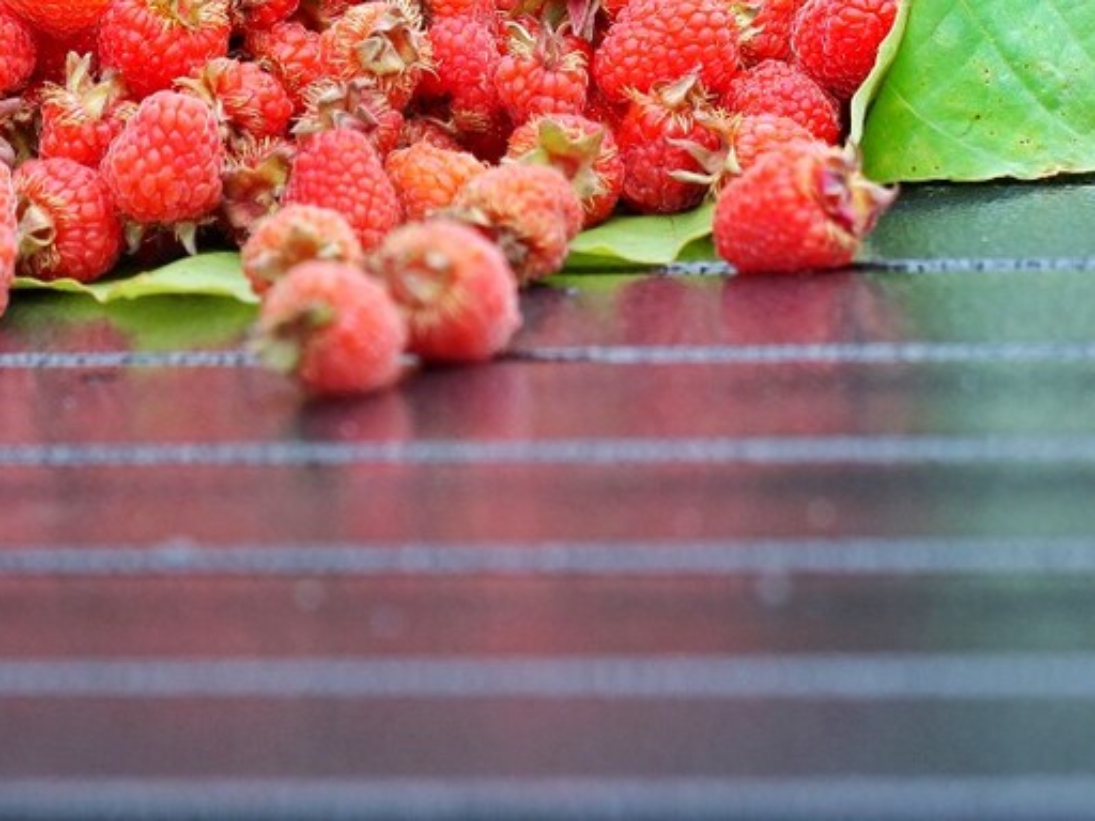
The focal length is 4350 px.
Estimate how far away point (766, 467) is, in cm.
39.4
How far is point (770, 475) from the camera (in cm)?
39.2
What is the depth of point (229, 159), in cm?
45.6
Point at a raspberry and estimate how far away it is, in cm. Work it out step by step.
Location: (796, 212)
Endpoints: (711, 238), (890, 189)
Size in the image = √((890 - 711)² + (238 - 189)²) = 186 px
Actual size ≈ 1.9 cm
Distance from the camera = focal length · actual size / size in the image = 4350 · 1.9 / 186 = 44.4 cm
